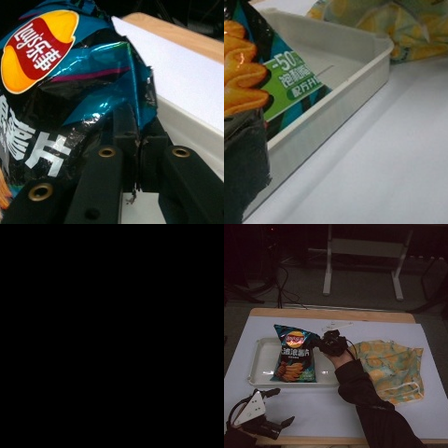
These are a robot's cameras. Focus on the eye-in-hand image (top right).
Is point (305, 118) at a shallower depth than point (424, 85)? yep
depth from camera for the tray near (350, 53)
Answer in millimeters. about 305 mm
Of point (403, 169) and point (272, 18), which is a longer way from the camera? point (272, 18)
